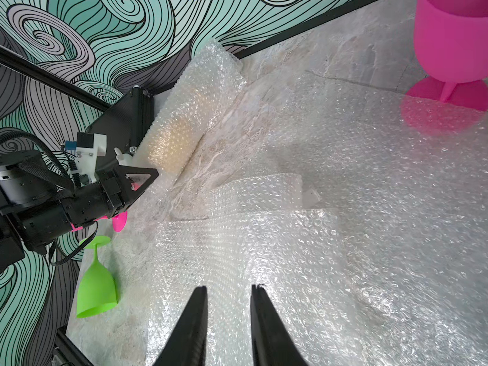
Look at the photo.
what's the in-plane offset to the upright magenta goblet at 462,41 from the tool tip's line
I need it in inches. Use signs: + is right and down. 6.1, -4.1
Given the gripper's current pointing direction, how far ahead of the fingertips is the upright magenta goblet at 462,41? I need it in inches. 3.8
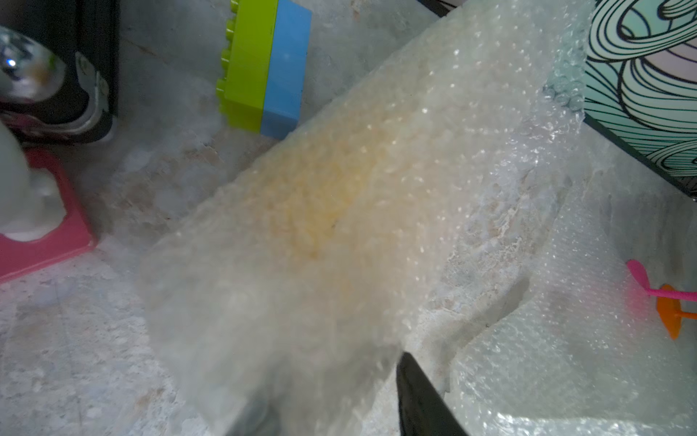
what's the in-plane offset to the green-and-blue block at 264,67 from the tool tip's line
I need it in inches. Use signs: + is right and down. -1.7, -3.9
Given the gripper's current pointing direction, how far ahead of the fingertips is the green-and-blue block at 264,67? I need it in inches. 3.7
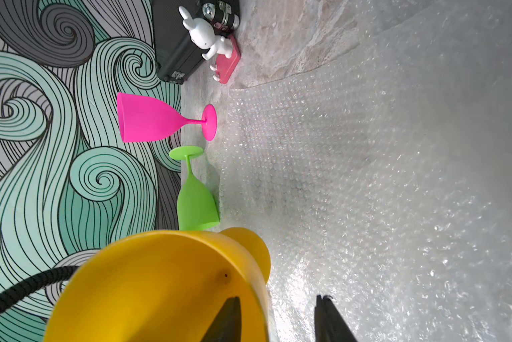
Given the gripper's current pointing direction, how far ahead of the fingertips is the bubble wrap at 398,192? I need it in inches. 4.8
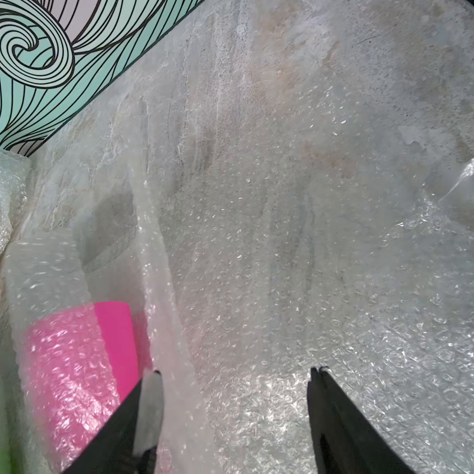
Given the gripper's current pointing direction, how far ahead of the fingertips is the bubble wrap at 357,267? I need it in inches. 4.4
